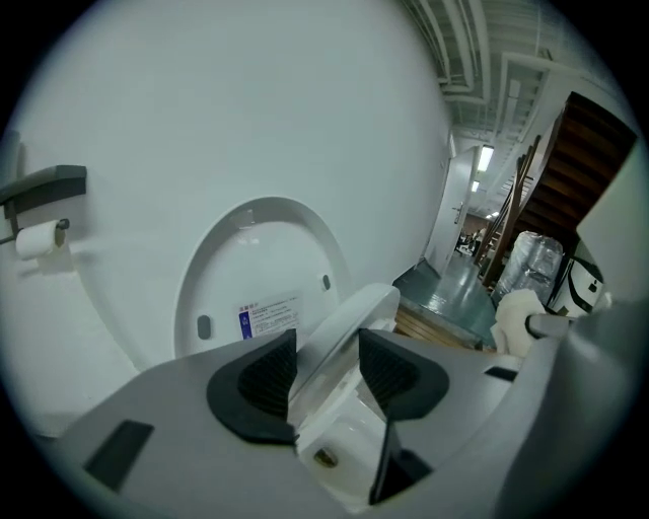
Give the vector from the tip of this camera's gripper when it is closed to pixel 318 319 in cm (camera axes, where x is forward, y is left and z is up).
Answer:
(26.6, 2.3, -10.6)

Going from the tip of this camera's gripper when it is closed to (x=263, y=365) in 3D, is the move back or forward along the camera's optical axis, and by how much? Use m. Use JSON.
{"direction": "back", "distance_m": 0.050}

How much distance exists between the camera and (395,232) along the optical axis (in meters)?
1.011

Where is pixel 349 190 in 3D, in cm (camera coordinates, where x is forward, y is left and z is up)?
(53.4, -9.0, 25.3)

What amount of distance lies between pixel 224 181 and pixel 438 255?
9.378 feet

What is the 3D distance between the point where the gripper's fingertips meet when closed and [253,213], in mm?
189

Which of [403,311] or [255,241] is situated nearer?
[255,241]

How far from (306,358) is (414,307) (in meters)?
1.528

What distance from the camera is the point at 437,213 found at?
7.860ft

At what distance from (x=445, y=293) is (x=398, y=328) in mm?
980

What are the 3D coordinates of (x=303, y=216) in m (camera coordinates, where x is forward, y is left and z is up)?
(0.272, 0.039, 0.076)

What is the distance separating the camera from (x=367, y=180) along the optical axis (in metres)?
0.588

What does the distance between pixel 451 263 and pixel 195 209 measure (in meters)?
4.021

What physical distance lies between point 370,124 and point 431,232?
2743 mm

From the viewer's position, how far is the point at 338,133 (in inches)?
15.70

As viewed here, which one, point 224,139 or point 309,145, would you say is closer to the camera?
point 224,139

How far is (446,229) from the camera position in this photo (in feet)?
6.795

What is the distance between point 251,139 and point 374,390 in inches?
17.02

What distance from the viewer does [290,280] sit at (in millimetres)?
296

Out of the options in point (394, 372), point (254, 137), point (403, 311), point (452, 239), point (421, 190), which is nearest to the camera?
point (394, 372)

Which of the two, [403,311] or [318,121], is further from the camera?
[403,311]

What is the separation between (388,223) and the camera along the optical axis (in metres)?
0.876

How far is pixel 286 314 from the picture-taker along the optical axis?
30.1 cm

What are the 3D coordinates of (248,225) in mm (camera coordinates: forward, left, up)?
(217, 116, 50)

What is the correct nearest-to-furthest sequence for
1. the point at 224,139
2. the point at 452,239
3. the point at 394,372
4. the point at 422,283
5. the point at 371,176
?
1. the point at 394,372
2. the point at 224,139
3. the point at 371,176
4. the point at 422,283
5. the point at 452,239

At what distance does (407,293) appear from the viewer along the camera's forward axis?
142.5 cm

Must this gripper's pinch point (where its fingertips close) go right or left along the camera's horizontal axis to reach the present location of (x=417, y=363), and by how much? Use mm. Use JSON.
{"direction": "right", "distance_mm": 31}
